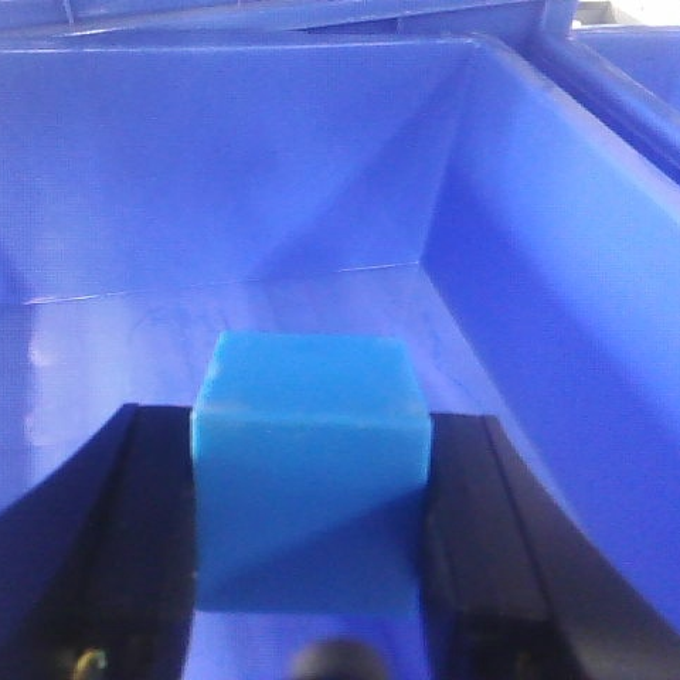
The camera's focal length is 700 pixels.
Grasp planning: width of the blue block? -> About 32 millimetres across.
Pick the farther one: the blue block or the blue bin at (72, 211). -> The blue bin is further.
